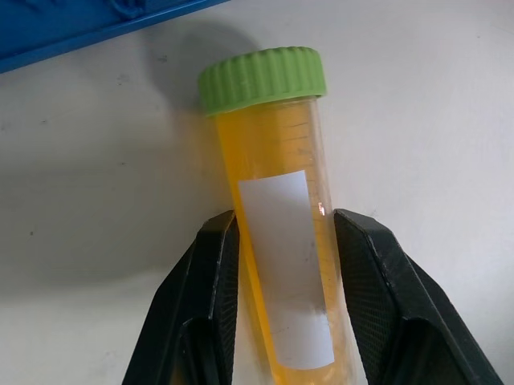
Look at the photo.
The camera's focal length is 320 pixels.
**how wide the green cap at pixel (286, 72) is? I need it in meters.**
0.013 m.

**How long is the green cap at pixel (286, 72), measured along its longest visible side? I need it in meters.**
0.036 m.

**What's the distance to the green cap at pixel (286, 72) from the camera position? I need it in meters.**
0.082 m.

